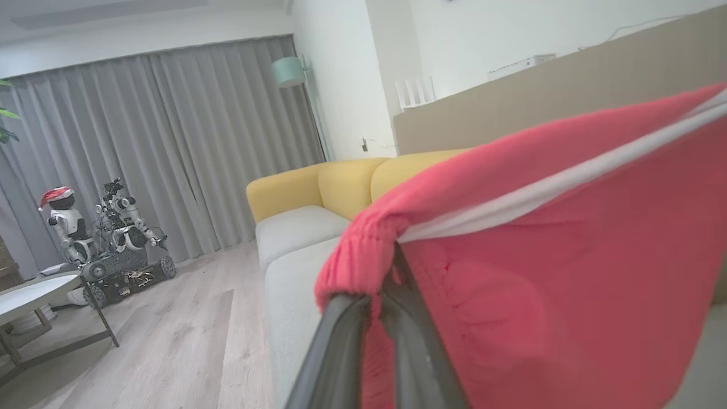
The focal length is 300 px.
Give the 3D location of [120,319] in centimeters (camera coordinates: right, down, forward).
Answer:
(-170.5, 80.1, 205.1)

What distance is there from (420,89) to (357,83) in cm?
52.4

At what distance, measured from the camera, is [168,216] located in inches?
124.41

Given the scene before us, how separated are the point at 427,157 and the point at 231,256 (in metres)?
2.525

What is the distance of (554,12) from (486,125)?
0.442 metres

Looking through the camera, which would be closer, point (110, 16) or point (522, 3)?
point (522, 3)

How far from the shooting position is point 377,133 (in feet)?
6.592

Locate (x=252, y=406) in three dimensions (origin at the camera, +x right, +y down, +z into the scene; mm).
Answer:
(-387, 703, 1004)

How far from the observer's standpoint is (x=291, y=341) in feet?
2.416

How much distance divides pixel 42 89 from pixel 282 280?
3.350 meters

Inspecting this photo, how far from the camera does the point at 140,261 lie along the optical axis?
267.5 cm

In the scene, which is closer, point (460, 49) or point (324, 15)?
point (460, 49)

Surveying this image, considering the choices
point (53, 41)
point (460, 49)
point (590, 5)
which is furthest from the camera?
point (53, 41)

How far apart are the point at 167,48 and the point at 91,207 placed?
1.698 meters

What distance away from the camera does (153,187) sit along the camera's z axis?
308.7 cm

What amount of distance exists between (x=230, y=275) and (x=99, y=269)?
1100 mm

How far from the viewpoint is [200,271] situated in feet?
8.894

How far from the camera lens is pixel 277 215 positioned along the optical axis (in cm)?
258.5

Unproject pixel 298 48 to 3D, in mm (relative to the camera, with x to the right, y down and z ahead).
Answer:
(-699, -1669, 3310)

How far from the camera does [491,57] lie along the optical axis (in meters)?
1.342

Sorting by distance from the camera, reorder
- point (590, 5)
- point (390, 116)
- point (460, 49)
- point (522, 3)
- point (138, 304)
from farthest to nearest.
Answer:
1. point (138, 304)
2. point (390, 116)
3. point (460, 49)
4. point (522, 3)
5. point (590, 5)

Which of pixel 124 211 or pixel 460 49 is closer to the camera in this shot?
pixel 460 49

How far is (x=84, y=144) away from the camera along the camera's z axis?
283.7 centimetres
